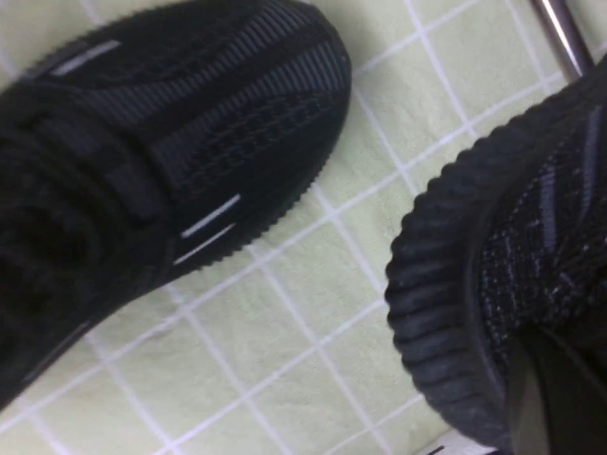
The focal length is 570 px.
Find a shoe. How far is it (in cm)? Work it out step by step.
Location: (135, 160)
Endpoints: (15, 83), (157, 287)
Apparent size = √((157 - 15)² + (287 - 83)²) = 249 px
Real size ≈ 8.1 cm
Distance from the camera = focal length × real size / apparent size = 570 × 8.1 / 249 = 18.5 cm
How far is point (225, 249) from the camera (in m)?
0.229
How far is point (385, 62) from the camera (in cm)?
26.5
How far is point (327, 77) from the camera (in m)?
0.216
